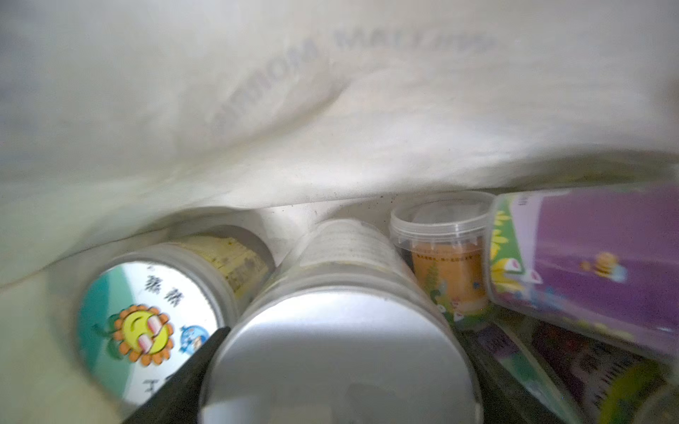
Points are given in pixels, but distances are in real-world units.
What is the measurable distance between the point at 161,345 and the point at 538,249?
6.98 inches

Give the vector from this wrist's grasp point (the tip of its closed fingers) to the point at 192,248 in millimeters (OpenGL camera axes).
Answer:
(-80, 32, -28)

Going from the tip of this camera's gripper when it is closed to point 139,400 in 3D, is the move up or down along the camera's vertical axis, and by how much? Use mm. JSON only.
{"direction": "down", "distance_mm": 36}

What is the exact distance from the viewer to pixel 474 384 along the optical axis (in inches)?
2.48

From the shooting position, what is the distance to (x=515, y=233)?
110 mm

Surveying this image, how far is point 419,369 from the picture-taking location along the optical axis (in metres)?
0.06

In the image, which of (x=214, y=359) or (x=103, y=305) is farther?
(x=103, y=305)

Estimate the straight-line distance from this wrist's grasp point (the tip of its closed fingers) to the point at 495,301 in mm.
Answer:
87

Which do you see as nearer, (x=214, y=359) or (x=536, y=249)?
(x=214, y=359)

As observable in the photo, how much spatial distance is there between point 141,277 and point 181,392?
0.08m

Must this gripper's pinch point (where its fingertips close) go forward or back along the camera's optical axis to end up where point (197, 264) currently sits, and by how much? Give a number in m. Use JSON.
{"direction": "forward", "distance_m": 0.021}

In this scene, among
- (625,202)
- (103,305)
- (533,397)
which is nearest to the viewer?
(533,397)

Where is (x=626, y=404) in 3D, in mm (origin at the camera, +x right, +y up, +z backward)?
(111, -72, -94)

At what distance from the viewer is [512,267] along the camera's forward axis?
112mm

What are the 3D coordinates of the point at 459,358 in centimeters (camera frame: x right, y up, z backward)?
(2.9, -3.5, -6.1)

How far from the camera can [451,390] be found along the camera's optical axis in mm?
60

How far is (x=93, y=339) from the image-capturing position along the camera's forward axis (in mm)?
114

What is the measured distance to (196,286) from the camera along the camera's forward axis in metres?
0.11

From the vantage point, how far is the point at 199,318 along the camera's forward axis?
0.11 metres

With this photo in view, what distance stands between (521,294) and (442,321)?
0.249 feet

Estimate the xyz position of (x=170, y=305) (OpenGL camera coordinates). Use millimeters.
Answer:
(-82, -42, -111)

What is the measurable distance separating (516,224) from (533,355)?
0.232 feet

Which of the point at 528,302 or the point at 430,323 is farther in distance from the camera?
the point at 528,302

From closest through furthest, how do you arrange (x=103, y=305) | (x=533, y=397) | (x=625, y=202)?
(x=533, y=397)
(x=625, y=202)
(x=103, y=305)

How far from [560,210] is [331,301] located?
0.10 meters

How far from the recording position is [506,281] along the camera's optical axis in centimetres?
11.6

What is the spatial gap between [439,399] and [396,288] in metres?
0.03
